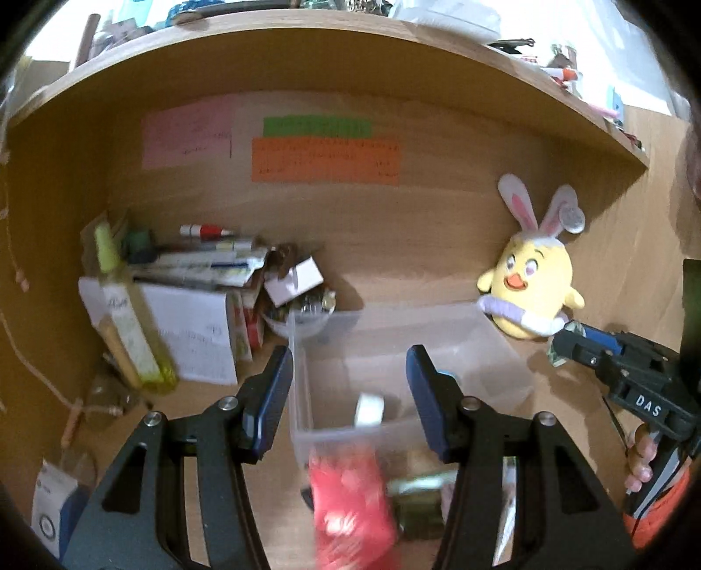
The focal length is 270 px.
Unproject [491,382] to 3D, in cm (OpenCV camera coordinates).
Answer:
(18.8, 13.0, 30.7)

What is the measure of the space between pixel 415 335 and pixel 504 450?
30.9cm

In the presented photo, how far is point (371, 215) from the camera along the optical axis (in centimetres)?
39.4

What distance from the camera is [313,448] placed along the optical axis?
0.20 metres

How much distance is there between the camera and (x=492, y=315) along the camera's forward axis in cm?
39.7

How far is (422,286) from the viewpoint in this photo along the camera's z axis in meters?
0.47

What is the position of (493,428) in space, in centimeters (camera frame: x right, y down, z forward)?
(4.2, 4.2, 6.2)

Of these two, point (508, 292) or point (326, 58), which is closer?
point (326, 58)

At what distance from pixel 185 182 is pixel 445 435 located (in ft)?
1.34

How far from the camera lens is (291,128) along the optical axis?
310 mm

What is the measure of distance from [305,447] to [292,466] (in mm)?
60

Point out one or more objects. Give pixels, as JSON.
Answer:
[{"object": "blurred red packet", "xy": [351, 504]}]

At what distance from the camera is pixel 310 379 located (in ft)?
1.06

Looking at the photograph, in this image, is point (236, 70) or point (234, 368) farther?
point (234, 368)

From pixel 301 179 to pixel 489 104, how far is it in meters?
0.27

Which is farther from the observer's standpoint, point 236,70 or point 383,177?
point 383,177

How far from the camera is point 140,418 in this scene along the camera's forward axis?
0.729 feet

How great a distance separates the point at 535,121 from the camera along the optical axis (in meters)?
0.27
